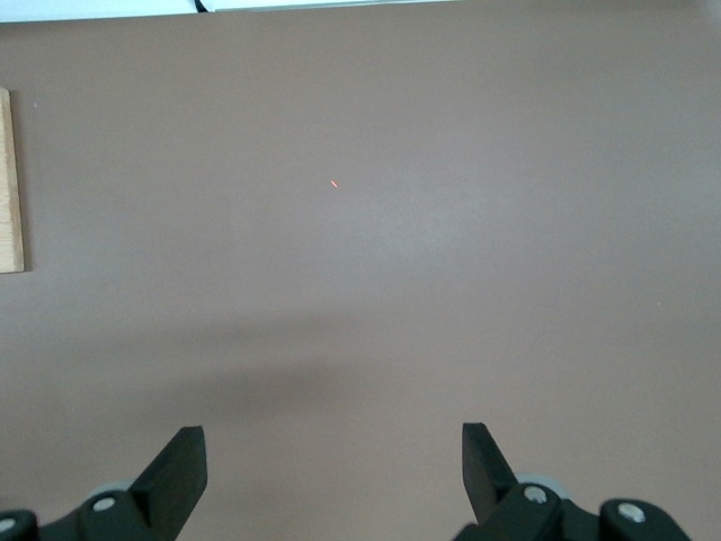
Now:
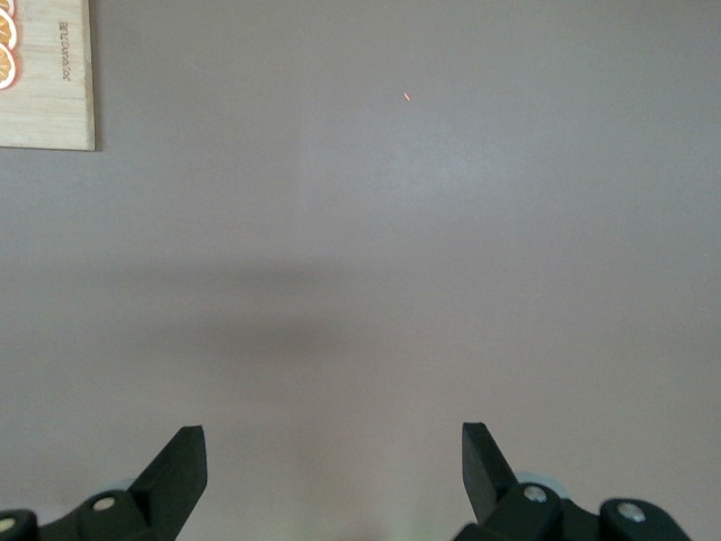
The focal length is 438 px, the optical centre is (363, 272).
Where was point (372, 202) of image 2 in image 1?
[312, 290]
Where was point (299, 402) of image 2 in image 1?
[259, 511]
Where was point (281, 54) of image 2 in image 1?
[205, 158]
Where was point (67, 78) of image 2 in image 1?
out of view
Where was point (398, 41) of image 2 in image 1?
[318, 132]
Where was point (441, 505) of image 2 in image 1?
out of view
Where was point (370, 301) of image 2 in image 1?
[322, 392]
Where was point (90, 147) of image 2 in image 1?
[19, 268]
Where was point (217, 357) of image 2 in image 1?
hidden
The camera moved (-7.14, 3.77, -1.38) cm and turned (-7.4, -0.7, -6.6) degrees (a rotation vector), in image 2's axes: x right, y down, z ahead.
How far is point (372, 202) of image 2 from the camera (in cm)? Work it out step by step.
In image 1: (312, 290)
Lens distortion: small
Without the rotation = (312, 290) rotated by (7.4, 0.7, 6.6) degrees = (319, 228)
Parallax in x = 319 − 372 = -53 px
Pixels from centre = 319 − 363 = -44 px
Depth = (focal length × move right − pixels from centre × move ahead) / parallax = (438 × (-7.14) − (-44) × (-1.38)) / (-53) = (-3127.32 − 60.72) / (-53) = -3188.04 / (-53) = 60.2 cm
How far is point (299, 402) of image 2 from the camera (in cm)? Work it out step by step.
In image 1: (259, 511)
Lens distortion: small
Without the rotation = (259, 511) rotated by (7.4, 0.7, 6.6) degrees = (248, 429)
Parallax in x = 248 − 299 = -51 px
Pixels from centre = 248 − 363 = -115 px
Depth = (focal length × move right − pixels from centre × move ahead) / parallax = (438 × (-7.14) − (-115) × (-1.38)) / (-51) = (-3127.32 − 158.7) / (-51) = -3286.02 / (-51) = 64.4 cm
